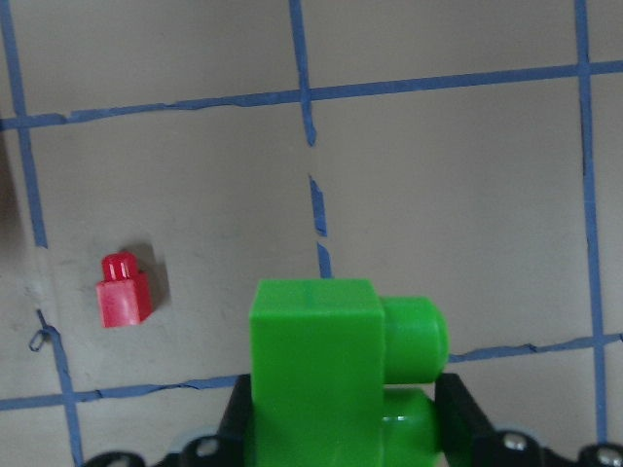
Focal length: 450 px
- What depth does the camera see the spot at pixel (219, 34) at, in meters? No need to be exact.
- 0.37 m
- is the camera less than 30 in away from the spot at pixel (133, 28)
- Yep
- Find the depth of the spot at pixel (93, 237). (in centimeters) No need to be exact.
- 39 cm
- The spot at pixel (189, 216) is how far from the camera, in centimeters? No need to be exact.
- 39 cm
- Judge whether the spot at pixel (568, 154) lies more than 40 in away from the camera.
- Nope
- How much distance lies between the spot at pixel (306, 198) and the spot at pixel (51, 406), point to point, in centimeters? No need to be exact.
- 29 cm
